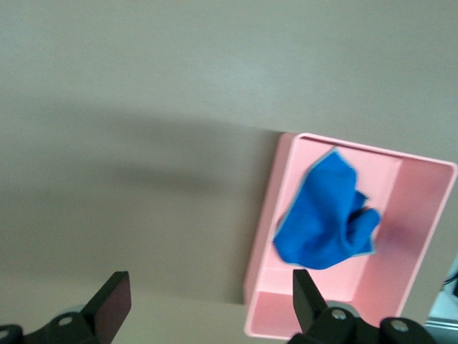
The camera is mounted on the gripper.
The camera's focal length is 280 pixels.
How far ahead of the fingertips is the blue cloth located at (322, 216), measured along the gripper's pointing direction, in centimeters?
28.6 cm
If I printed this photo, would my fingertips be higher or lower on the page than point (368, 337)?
Higher
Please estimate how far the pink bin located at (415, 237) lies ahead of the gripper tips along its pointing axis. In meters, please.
0.259 m
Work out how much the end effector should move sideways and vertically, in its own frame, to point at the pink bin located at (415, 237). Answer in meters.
0.304 m right, 0.072 m down
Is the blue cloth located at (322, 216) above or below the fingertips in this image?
Above
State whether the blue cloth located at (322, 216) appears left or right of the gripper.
Right
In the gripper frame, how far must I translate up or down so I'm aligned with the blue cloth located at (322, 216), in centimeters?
4.4 cm down
